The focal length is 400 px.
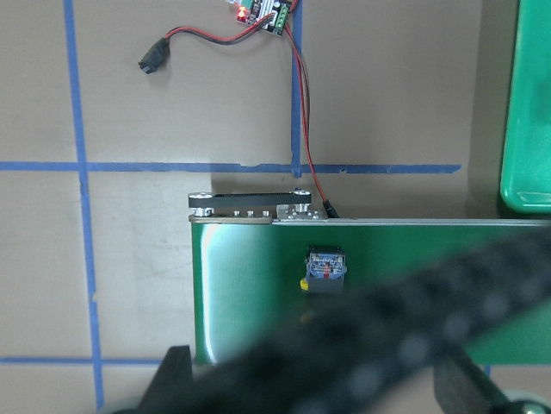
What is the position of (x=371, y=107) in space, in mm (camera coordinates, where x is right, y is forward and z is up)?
(103, 440, 111)

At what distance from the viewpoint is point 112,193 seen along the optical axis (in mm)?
454

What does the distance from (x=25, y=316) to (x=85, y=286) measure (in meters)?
0.086

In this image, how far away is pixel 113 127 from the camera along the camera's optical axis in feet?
1.450

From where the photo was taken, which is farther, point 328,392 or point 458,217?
point 458,217

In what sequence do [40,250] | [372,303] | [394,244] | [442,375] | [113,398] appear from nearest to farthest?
[442,375], [372,303], [394,244], [40,250], [113,398]

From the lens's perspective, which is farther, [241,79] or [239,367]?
[241,79]

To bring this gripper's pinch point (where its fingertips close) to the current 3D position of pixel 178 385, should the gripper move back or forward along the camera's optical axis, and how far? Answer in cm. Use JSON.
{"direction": "back", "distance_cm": 3.4}

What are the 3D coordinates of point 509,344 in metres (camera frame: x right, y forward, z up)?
(0.241, 0.415, -0.142)

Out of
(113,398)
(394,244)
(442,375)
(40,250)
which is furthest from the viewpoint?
(113,398)

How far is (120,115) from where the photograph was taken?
1.443 feet

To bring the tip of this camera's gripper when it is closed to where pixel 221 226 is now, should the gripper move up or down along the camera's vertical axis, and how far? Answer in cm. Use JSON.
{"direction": "up", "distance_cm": 4.0}

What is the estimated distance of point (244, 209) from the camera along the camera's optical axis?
16.18 inches

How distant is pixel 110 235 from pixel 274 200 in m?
0.202

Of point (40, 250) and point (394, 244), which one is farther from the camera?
point (40, 250)

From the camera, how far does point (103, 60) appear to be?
43.0 cm

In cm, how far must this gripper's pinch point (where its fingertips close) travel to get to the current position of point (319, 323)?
1.4

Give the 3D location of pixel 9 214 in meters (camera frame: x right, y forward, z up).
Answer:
(-0.309, 0.458, -0.007)

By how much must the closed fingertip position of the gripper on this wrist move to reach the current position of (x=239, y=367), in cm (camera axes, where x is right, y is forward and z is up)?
(-2.6, -1.8, 0.1)

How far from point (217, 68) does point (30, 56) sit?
0.202 meters

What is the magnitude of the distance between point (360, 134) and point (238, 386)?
0.356 metres

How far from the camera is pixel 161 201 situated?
456 millimetres

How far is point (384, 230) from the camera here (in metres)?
0.393

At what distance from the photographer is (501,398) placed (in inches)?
4.30

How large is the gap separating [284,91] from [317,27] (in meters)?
0.075

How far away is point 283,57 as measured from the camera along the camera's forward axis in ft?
1.412

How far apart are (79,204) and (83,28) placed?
0.192 metres
